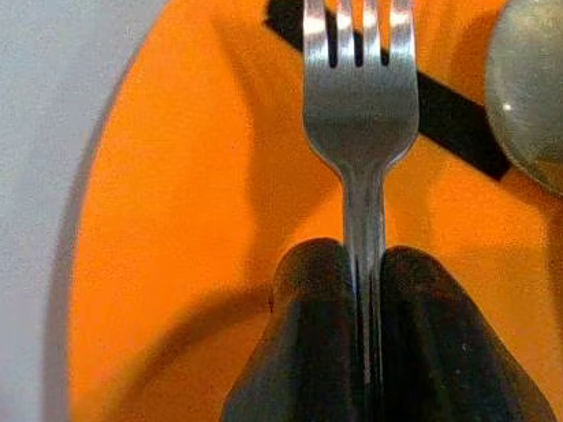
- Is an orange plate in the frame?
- yep
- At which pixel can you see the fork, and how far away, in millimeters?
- (x=360, y=88), 124 mm
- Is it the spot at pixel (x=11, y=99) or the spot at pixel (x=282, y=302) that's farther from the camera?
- the spot at pixel (x=11, y=99)
